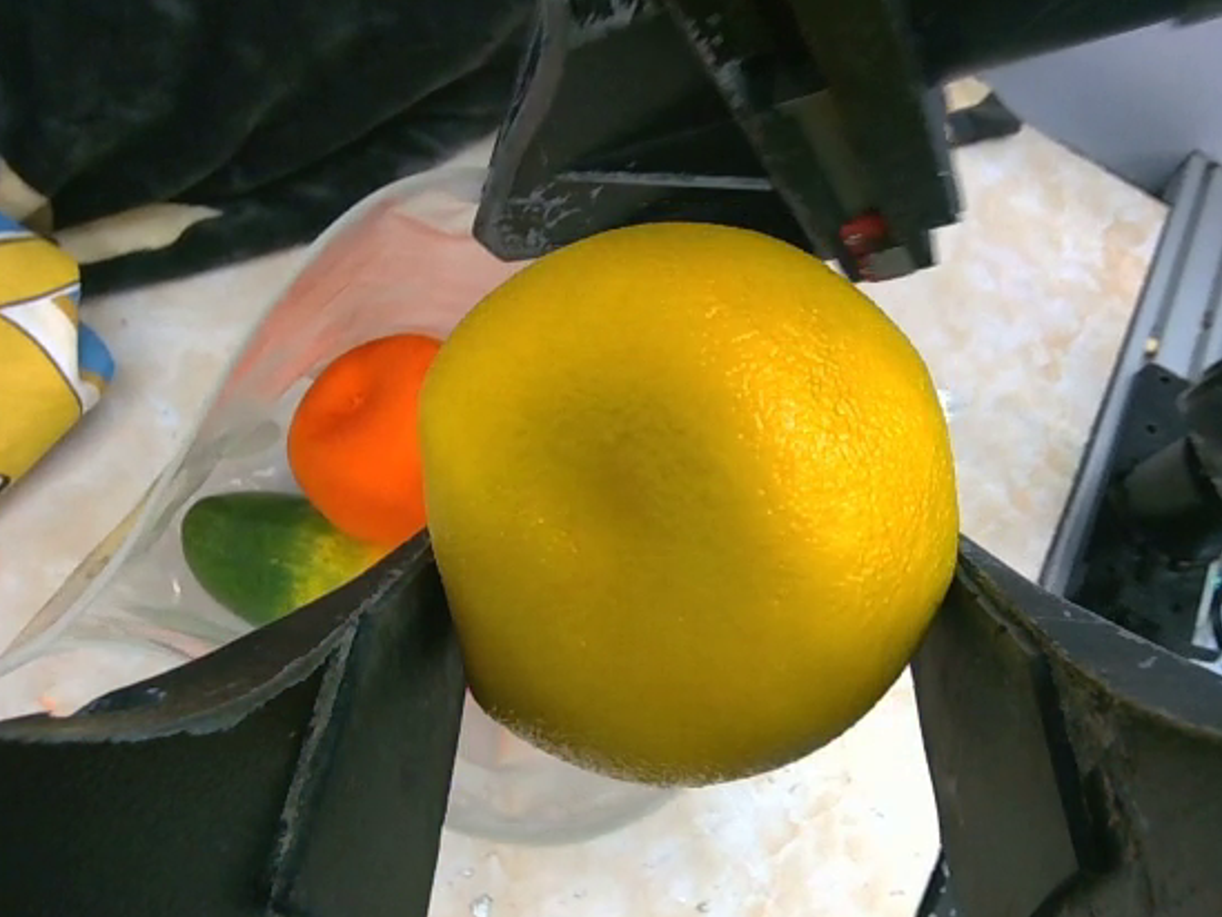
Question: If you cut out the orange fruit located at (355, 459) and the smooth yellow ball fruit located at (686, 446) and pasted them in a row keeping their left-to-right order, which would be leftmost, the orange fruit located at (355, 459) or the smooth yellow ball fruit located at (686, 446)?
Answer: the orange fruit

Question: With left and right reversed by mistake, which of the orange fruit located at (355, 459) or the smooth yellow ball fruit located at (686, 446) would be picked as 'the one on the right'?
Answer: the orange fruit

